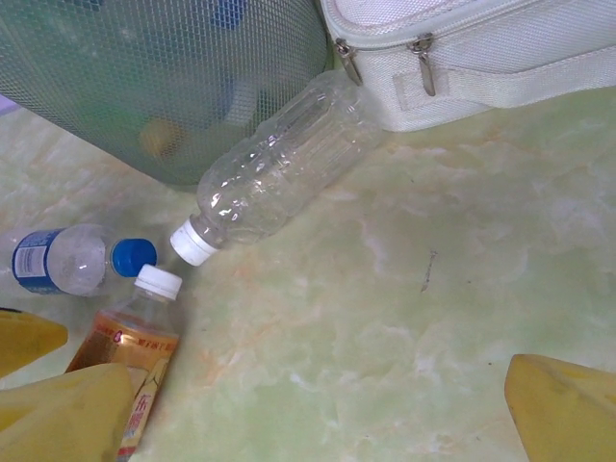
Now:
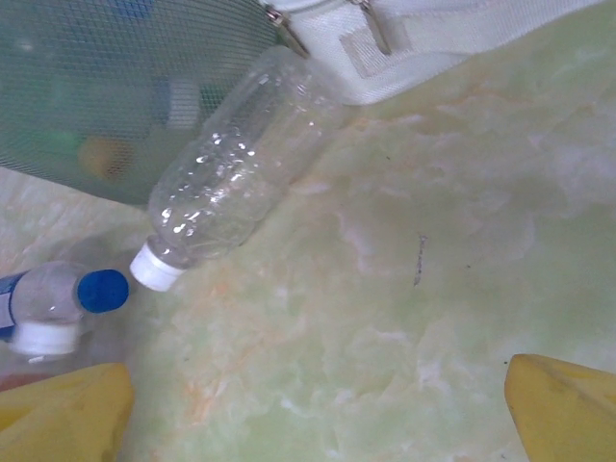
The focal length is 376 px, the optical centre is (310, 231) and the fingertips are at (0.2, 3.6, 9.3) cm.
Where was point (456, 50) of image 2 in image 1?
[486, 102]
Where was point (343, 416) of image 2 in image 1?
[345, 393]
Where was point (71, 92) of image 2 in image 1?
[153, 80]
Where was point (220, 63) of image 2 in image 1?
[279, 74]
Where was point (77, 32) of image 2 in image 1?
[172, 32]
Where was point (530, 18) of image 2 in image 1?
[551, 89]
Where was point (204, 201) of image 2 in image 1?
[251, 192]
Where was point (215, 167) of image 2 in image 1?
[266, 164]
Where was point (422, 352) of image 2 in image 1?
[421, 347]
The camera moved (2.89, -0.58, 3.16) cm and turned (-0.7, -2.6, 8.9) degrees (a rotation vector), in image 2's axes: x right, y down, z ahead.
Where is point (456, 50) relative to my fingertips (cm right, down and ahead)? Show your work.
Same point in image 1: (486, 102)
Lens distortion: small
Without the rotation = (486, 102) rotated by (0.7, 2.6, -8.9) degrees = (485, 66)
Shift in x = 485 - 456 = 29 px
Pixels from centre = 485 - 310 = 175 px
Depth = (focal length × move right - pixels from centre × move ahead) / shift = (376 × 2.89 - 175 × 3.16) / 29 = (1086.64 - 553) / 29 = 533.64 / 29 = 18.4 cm
Right of the camera = (x - centre x) × depth / focal length = (456 - 310) × 18.4 / 376 = 7.1 cm
Down from the camera = (y - centre y) × depth / focal length = (50 - 231) × 18.4 / 376 = -8.9 cm
Offset = (right, down, depth) - fingertips = (7.1, -8.9, 18.4) - (0.2, 3.6, 9.3) = (6.9, -12.5, 9.1) cm
Between the fingers? no
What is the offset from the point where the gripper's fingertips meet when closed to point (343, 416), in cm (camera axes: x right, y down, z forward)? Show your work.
Same point in image 1: (345, 393)
Lens distortion: small
Without the rotation = (345, 393) rotated by (0.7, 2.6, -8.9) degrees = (386, 380)
Shift in x = 386 - 343 = 43 px
Pixels from centre = 386 - 310 = 76 px
Depth = (focal length × move right - pixels from centre × move ahead) / shift = (376 × 2.89 - 76 × 3.16) / 43 = (1086.64 - 240.16) / 43 = 846.48 / 43 = 19.7 cm
Right of the camera = (x - centre x) × depth / focal length = (343 - 310) × 19.7 / 376 = 1.7 cm
Down from the camera = (y - centre y) × depth / focal length = (416 - 231) × 19.7 / 376 = 9.7 cm
Offset = (right, down, depth) - fingertips = (1.7, 9.7, 19.7) - (0.2, 3.6, 9.3) = (1.5, 6.1, 10.4) cm
Between the fingers? no
